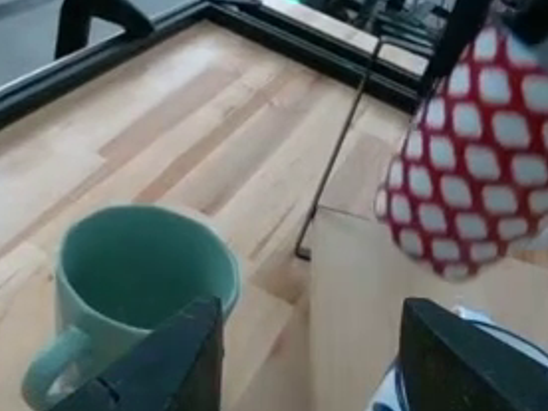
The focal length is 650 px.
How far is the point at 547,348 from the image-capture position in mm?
430

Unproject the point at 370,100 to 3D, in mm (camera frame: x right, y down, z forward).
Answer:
(112, -123, 758)

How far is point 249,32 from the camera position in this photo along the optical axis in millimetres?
794

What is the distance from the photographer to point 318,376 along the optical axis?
357 millimetres

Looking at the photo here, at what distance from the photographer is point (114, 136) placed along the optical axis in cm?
55.5

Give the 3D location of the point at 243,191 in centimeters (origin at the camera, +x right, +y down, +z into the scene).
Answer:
(-2.6, -1.2, 54.7)

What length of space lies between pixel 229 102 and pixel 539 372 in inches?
23.59

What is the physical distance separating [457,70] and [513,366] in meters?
0.216

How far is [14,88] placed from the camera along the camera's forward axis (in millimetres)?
544

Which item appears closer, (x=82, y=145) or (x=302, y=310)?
(x=302, y=310)

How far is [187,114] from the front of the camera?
61.8cm

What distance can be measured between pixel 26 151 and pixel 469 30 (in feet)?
1.187

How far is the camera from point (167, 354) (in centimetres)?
8.1

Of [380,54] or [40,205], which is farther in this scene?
[380,54]

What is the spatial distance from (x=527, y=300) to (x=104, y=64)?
43.8 centimetres

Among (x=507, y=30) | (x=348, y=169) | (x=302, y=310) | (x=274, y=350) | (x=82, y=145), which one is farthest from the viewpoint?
(x=348, y=169)

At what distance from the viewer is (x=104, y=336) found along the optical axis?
281 millimetres

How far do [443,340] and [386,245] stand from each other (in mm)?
385

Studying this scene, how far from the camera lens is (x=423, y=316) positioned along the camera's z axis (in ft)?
0.317

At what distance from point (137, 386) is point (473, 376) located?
0.040 metres

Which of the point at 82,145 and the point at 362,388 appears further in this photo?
the point at 82,145

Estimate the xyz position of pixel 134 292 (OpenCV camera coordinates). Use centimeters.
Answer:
(-8.1, 5.1, 37.1)

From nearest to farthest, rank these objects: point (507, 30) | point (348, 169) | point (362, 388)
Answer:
point (507, 30) → point (362, 388) → point (348, 169)
